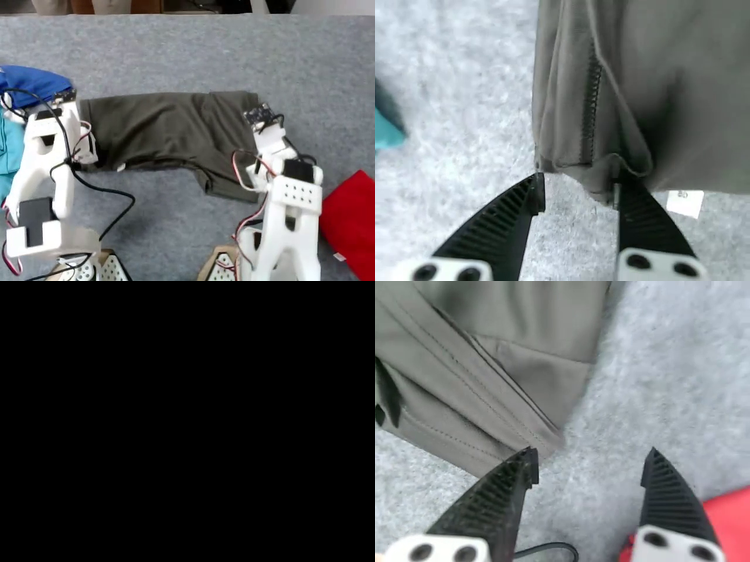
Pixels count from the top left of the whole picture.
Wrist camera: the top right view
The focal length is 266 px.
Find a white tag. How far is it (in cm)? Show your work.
Location: (683, 202)
Edge pixels: (667, 197), (701, 205)
Size in pixels = sqrt((701 - 667)^2 + (205 - 197)^2) = 35 px
True size: about 2.1 cm
Distance = focal length * true size / size in pixels = 266 * 2.1 / 35 = 16.0 cm
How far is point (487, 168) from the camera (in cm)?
14.2
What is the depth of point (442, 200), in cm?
15.3
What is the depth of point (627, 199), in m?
0.105
